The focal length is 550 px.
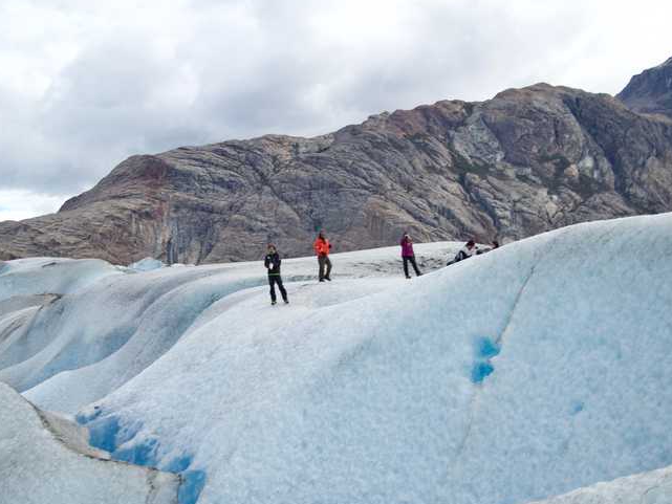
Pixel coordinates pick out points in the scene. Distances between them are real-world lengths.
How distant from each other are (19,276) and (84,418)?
4103 cm

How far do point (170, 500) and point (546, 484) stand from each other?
5.42 m

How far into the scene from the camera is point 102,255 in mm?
75527

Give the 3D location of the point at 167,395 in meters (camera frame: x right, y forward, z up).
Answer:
(-3.48, 11.46, -2.97)

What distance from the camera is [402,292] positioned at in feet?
36.1

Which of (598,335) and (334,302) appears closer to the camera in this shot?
(598,335)

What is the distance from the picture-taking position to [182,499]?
8493 millimetres

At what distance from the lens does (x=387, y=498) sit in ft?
24.2

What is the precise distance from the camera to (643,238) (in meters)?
8.49

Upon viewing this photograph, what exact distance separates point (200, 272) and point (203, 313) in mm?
7386

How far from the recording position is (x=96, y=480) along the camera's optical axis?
8.40 meters

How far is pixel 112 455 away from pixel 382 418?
5.53m

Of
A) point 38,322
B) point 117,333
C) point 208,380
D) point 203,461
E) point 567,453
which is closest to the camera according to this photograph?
point 567,453

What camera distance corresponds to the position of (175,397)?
1122 centimetres

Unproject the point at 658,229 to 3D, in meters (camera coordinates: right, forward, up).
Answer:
(4.97, 8.44, 0.34)

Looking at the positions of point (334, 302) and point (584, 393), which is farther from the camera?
point (334, 302)

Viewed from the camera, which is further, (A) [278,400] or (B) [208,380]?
(B) [208,380]

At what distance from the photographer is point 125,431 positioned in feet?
36.3

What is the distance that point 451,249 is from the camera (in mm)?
30723

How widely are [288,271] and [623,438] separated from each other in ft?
59.9

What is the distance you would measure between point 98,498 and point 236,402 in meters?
2.63

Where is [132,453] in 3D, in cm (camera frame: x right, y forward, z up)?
(-375, 1027, -372)

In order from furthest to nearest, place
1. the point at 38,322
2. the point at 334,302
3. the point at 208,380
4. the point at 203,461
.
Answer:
the point at 38,322
the point at 334,302
the point at 208,380
the point at 203,461
